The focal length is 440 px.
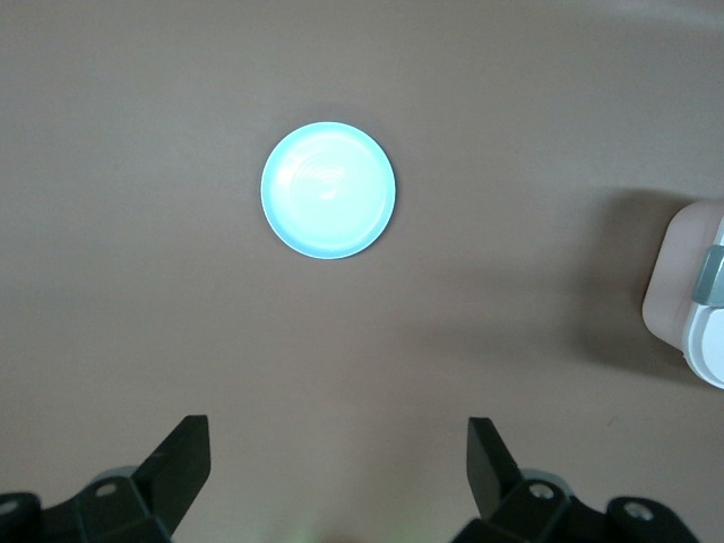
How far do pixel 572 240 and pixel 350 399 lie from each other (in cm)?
39.8

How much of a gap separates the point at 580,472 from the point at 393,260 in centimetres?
43.6

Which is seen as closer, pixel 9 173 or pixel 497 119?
pixel 497 119

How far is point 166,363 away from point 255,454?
7.77 inches

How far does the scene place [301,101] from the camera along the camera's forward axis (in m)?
0.601

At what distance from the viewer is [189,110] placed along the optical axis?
0.610 metres

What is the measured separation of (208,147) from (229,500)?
0.552 meters

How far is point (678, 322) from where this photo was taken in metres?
0.515

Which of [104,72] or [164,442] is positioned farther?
[104,72]

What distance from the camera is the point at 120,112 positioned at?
61.6 cm

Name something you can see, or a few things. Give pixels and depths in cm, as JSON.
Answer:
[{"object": "blue plate", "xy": [329, 190], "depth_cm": 61.0}]

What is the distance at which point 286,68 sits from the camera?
0.595m

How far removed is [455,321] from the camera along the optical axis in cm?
63.9

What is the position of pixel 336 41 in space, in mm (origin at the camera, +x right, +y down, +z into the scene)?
(-39, -317, 587)

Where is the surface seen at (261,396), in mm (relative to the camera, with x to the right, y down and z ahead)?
(-159, 185, 672)

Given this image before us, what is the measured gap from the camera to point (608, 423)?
2.138ft

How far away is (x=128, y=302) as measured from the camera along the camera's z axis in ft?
2.163

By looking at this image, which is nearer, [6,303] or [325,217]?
[325,217]
